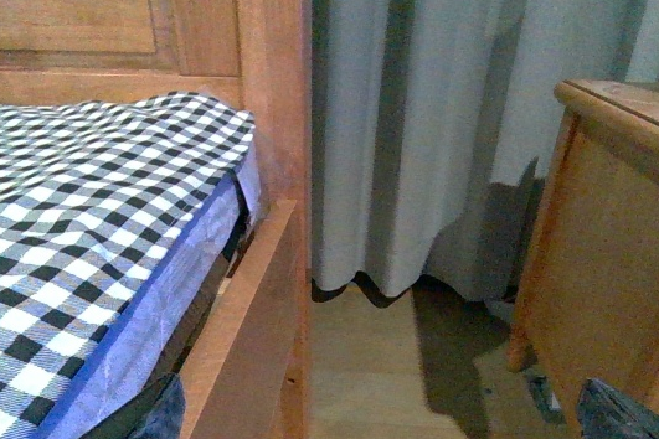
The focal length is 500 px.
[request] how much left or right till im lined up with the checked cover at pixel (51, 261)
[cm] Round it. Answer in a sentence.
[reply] Taken left-right from the claw, the checked cover at pixel (51, 261) is located 14 centimeters left.
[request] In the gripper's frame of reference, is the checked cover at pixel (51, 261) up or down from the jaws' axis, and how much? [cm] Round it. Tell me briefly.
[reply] Shift 3 centimeters down.
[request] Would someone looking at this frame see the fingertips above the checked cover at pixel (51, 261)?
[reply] No.
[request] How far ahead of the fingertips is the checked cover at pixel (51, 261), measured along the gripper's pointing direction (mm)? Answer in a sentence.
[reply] Only counting the approach direction, the checked cover at pixel (51, 261) is forward of the fingertip plane by 123 millimeters.
